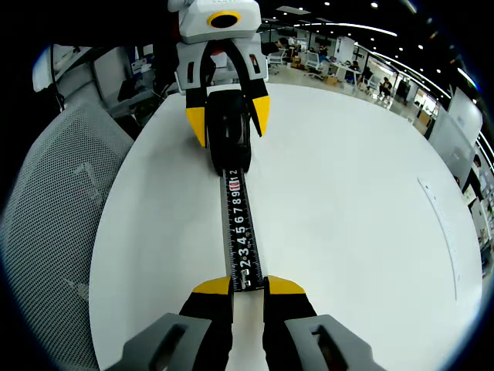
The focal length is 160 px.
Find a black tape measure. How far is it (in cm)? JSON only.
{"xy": [245, 272], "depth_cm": 11.8}
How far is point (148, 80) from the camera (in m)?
0.74
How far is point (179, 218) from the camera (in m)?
0.16
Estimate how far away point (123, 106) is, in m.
0.76
